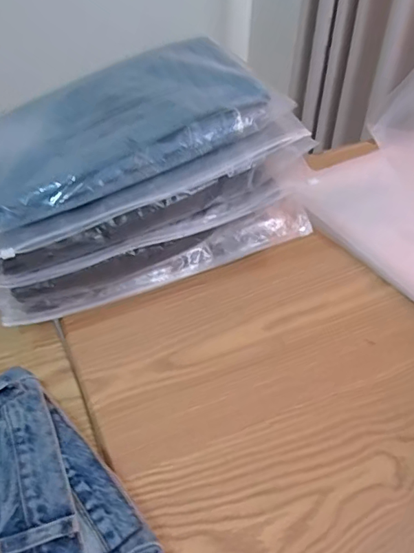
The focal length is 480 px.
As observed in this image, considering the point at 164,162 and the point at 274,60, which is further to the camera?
the point at 274,60

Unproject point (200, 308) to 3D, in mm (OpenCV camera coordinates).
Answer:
(-8, 39, 569)

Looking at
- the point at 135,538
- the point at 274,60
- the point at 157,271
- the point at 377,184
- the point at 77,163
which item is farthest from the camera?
the point at 274,60

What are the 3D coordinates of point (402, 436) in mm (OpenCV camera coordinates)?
(186, 152, 455)

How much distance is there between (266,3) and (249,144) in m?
1.917

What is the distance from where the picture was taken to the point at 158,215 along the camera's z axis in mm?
518

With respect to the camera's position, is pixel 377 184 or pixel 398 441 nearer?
pixel 398 441

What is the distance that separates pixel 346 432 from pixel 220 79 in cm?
39.9

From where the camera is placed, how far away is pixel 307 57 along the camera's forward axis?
1.582 meters

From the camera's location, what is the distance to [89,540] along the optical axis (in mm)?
340

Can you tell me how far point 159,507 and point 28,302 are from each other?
0.260 meters

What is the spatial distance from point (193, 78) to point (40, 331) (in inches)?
13.24

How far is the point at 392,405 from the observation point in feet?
1.564

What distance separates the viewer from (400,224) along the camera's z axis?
2.302 ft

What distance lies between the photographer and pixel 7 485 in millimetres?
363

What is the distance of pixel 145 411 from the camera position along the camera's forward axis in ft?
1.552

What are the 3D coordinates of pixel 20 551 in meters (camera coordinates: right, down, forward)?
(-0.132, 0.194, 0.321)

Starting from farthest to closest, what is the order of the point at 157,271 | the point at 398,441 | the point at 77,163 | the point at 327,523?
1. the point at 157,271
2. the point at 77,163
3. the point at 398,441
4. the point at 327,523

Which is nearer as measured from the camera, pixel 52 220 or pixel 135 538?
pixel 135 538

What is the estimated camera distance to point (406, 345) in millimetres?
534

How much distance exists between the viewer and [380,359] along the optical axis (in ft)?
1.701

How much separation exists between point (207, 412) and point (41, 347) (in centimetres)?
20.6

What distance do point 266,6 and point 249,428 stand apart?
2137 millimetres
